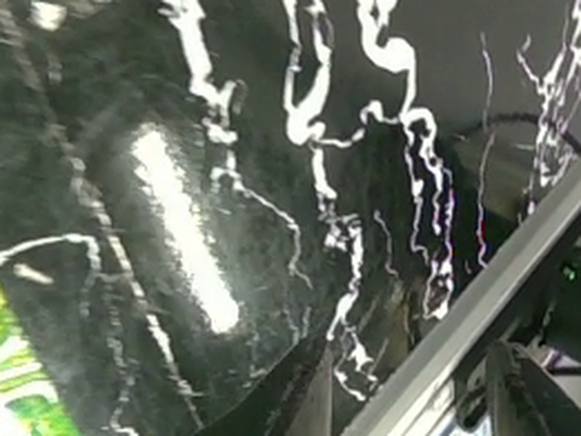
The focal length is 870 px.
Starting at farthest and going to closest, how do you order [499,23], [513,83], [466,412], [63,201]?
[466,412] → [513,83] → [499,23] → [63,201]

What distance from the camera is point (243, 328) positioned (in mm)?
305

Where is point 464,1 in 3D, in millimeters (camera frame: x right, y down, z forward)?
(66, -82, 322)

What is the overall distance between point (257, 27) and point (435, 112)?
11.7 cm

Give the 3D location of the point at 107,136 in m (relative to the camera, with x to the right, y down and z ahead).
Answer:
(-0.044, -0.020, 0.224)

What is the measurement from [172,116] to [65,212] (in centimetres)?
3.7

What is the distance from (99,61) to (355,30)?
9.8cm

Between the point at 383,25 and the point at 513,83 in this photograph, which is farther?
the point at 513,83

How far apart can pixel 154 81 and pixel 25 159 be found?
0.126 ft

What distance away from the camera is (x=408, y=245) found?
14.71 inches

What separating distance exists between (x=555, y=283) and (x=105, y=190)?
35.1 cm

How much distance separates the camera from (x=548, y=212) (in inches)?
19.32

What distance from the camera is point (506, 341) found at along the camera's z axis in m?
0.493

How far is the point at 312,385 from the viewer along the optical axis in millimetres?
129

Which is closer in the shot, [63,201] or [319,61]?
[63,201]

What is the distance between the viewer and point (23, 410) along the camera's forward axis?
20.7 cm

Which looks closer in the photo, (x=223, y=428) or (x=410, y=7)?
(x=223, y=428)

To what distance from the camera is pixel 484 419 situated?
0.523 m

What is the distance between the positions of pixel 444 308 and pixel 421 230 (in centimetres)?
7.0

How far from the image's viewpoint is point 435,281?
0.411m

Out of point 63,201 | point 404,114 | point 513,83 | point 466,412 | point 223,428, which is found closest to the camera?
point 223,428

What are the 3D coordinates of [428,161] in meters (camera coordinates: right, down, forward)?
(0.057, -0.023, 0.354)

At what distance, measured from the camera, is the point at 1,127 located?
201mm
